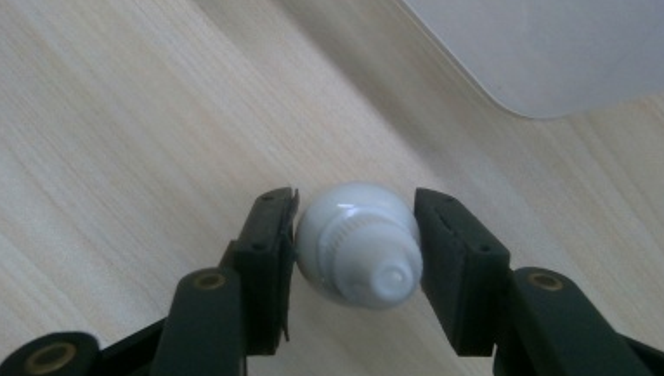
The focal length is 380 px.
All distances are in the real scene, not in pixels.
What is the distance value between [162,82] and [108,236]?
59mm

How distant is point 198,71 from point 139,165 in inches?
1.58

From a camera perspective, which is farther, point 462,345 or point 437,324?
point 437,324

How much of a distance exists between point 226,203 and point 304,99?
4.7 cm

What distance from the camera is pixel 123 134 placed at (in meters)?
0.133

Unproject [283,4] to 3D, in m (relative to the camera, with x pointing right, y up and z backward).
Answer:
(-0.018, 0.067, -0.138)

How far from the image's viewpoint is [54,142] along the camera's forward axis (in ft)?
0.430

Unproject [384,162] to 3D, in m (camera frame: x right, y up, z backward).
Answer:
(0.019, 0.010, -0.140)

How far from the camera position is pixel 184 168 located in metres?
0.135

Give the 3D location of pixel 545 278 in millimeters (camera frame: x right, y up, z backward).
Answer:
(39, -17, -70)

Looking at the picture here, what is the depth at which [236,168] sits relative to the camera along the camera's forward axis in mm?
136

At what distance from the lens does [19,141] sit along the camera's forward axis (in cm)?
13.0

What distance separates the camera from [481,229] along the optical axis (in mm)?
82

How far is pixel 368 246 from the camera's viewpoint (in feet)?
0.250

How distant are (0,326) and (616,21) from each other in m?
0.255

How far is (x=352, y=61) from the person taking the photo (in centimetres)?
14.0

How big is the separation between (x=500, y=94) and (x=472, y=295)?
0.097 metres

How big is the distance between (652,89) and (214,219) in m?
0.174

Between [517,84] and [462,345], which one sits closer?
[462,345]

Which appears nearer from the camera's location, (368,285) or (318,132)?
(368,285)

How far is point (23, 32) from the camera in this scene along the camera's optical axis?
130mm
